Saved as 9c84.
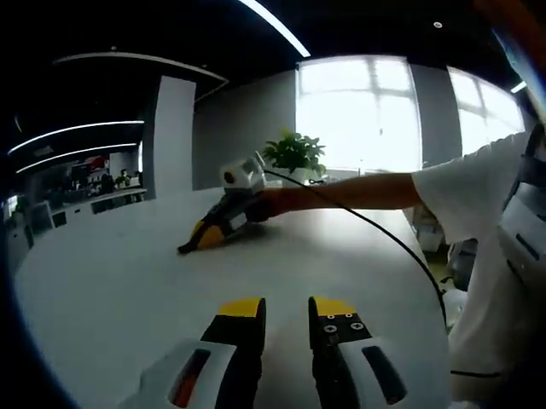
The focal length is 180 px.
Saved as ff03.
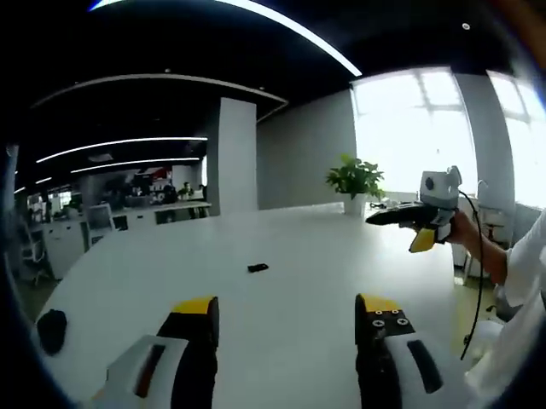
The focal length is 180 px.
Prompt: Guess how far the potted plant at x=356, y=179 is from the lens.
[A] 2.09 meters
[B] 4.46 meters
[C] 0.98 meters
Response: C

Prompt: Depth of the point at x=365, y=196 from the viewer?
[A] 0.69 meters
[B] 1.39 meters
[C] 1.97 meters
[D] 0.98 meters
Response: D

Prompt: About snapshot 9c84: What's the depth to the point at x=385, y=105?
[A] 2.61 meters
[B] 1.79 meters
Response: B

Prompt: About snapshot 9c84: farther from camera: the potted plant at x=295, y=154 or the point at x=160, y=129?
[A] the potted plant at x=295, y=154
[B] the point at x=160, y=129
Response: B

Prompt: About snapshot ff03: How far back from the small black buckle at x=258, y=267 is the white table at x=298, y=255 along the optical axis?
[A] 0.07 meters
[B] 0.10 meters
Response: A

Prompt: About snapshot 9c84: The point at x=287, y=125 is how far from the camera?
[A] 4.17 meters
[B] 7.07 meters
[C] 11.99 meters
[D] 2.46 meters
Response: D

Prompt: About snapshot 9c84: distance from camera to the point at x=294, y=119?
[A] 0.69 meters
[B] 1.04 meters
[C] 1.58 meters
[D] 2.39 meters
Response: D

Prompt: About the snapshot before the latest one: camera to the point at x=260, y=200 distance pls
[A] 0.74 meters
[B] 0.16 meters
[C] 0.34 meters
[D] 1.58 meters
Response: C

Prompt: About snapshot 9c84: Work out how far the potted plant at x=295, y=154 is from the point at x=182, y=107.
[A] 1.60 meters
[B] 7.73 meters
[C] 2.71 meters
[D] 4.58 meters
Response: C

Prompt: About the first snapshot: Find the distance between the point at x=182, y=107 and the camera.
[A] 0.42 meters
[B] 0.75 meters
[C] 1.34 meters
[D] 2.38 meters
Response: D

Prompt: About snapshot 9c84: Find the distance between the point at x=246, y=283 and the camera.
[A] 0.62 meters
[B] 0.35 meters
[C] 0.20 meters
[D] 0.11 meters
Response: C

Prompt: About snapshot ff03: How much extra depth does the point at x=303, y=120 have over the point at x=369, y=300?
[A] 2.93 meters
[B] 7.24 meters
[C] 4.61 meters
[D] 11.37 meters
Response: A

